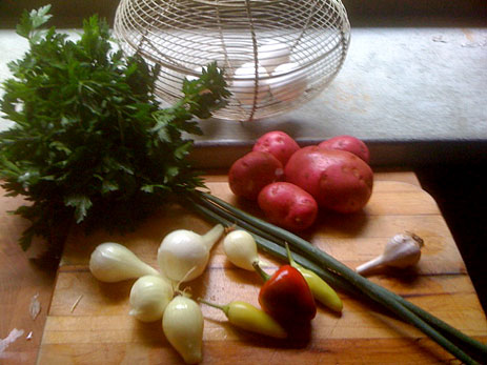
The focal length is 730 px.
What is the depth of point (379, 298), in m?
0.741
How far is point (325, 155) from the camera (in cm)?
84.0
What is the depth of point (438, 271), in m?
0.792
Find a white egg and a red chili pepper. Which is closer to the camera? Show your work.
White egg: pixel (248, 84), depth ≈ 88.2 cm
Red chili pepper: pixel (286, 296), depth ≈ 71.6 cm
Comparison: 71.6 < 88.2
Closer: red chili pepper
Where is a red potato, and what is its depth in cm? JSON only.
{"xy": [331, 178], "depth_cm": 81.9}
